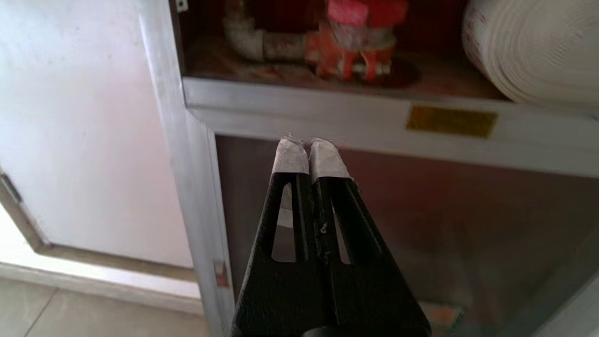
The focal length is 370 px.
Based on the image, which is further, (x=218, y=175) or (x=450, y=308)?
(x=450, y=308)

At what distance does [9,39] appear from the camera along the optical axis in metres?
0.66

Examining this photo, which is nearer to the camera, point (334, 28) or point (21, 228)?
point (334, 28)

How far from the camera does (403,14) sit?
0.41 metres

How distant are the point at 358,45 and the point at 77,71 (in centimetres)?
56.9

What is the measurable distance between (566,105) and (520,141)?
5.9 cm

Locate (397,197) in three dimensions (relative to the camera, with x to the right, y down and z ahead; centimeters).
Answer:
(12.8, 3.7, 50.1)

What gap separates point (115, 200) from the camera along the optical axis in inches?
36.83

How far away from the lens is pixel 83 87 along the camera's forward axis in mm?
712

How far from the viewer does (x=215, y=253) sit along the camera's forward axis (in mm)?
645

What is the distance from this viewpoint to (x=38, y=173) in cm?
90.7

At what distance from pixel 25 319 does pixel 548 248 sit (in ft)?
4.69

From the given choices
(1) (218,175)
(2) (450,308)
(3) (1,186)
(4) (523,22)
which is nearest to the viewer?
(4) (523,22)

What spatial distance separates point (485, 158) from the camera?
443mm

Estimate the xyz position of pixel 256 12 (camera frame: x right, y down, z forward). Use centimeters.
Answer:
(-5.6, -19.7, 45.9)

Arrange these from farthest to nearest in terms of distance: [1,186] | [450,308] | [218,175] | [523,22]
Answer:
[1,186] → [450,308] → [218,175] → [523,22]

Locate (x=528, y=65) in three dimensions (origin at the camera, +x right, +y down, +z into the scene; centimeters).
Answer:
(24.2, -11.0, 40.5)

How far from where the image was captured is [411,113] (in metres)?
0.42

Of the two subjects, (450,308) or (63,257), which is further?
(63,257)

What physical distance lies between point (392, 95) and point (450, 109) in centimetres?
6.4

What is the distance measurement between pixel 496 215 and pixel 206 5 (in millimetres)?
476

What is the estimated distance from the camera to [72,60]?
2.208ft

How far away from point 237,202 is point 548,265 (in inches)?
17.96
